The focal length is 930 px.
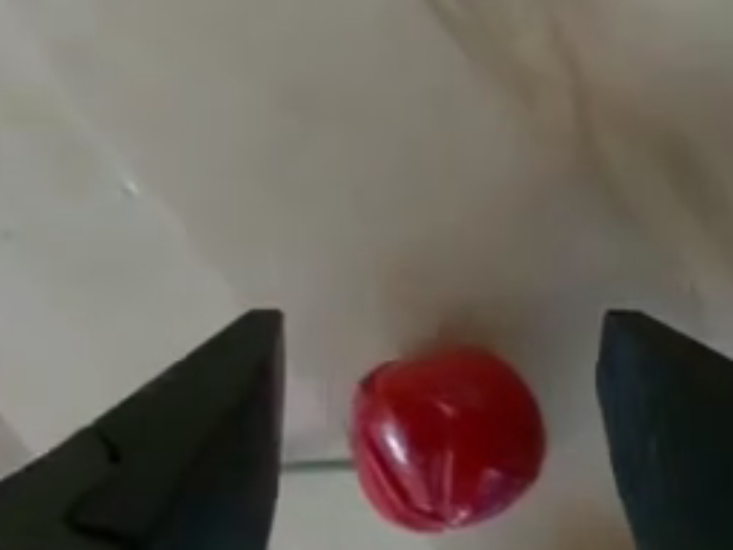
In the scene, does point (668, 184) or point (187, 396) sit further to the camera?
point (668, 184)

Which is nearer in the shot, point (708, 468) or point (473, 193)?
point (708, 468)

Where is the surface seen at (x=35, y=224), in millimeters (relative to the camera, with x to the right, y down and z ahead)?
(-50, -8, 140)

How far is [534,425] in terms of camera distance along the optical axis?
5.02 inches

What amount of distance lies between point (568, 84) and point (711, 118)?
0.020 m

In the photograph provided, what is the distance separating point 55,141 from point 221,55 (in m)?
0.029

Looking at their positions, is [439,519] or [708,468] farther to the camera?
[439,519]

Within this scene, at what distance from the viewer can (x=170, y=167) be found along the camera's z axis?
134 millimetres

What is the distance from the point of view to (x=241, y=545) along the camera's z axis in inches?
3.42

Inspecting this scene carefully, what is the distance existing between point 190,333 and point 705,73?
8.3 cm

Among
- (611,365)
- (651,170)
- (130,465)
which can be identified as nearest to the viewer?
(130,465)

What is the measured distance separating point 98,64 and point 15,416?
0.059 meters

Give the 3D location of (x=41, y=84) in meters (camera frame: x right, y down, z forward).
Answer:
(-0.047, -0.028, 0.134)

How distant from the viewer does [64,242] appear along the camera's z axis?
140mm

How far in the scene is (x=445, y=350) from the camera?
13.7cm

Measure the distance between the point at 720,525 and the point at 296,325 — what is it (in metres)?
0.073

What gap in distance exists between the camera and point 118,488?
0.215 feet

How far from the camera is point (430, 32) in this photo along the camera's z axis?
124mm

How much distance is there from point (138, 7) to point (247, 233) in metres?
0.036

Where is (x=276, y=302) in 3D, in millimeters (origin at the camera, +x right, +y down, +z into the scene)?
(-13, 4, 138)

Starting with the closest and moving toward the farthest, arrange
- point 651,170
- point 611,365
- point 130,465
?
1. point 130,465
2. point 611,365
3. point 651,170

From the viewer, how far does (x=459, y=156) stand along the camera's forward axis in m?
0.128

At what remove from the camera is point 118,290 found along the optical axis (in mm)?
141
